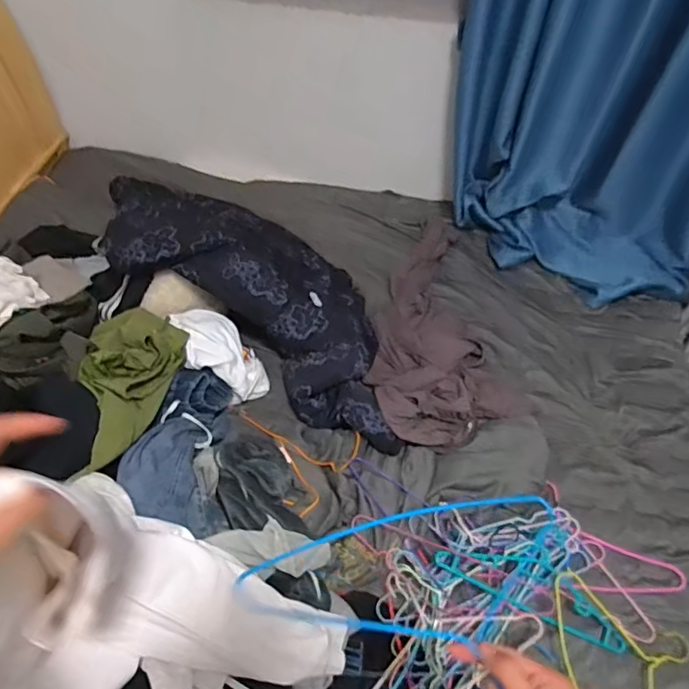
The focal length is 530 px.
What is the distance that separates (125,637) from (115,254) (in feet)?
2.879

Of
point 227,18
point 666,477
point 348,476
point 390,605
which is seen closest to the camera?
point 390,605

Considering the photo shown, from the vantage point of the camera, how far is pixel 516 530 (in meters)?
1.089

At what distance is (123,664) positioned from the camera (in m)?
0.663

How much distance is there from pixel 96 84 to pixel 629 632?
6.701ft

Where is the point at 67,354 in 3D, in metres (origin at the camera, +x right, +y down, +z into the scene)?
(-0.579, 0.024, 1.058)

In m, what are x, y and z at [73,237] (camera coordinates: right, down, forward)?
(-0.780, -0.299, 1.497)

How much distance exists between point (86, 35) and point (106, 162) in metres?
0.354

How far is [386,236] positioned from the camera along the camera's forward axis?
5.963 ft

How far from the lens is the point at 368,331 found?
1.327 m

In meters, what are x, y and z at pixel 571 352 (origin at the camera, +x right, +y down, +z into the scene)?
(0.607, 0.032, 1.486)

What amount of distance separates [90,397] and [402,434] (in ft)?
2.104

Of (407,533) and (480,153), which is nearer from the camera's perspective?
(407,533)

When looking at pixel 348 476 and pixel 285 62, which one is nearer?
pixel 348 476

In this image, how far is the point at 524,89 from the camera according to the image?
139.7cm

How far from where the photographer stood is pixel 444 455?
45.60 inches

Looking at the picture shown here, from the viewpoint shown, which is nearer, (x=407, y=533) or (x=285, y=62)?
(x=407, y=533)

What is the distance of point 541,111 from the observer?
1.411 meters

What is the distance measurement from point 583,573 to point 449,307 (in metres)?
0.715

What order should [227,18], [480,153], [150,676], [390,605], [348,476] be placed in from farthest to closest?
[227,18] → [480,153] → [348,476] → [390,605] → [150,676]

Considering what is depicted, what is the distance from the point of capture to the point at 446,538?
1065mm

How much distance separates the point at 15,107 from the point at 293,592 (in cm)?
160.4

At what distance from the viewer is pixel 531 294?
1.602 metres
